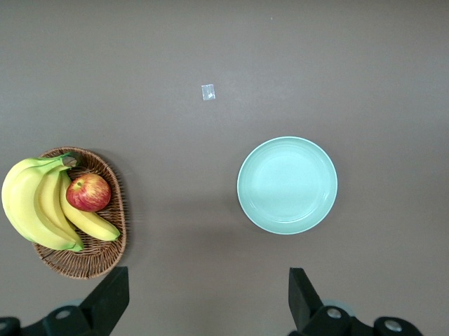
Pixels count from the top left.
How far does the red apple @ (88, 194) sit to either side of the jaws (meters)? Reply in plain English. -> Measured sideways from the fingers, the position of the red apple @ (88, 194) is 0.251 m left.
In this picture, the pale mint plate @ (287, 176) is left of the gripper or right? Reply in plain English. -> From the hand's current position, the pale mint plate @ (287, 176) is to the right.
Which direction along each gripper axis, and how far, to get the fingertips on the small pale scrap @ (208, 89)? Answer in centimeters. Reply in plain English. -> The TCP reaches the small pale scrap @ (208, 89) after a tool-frame translation of 2.8 cm left, 19.2 cm up and 39.7 cm forward.
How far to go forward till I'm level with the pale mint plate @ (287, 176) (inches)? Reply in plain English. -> Moving straight along its axis, the tool tip reaches the level of the pale mint plate @ (287, 176) after 15.5 in.
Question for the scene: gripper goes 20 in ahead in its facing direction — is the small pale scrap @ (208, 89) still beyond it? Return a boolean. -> false
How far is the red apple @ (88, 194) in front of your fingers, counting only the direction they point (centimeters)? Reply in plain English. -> The forward distance from the fingertips along the approach axis to the red apple @ (88, 194) is 34.4 cm.
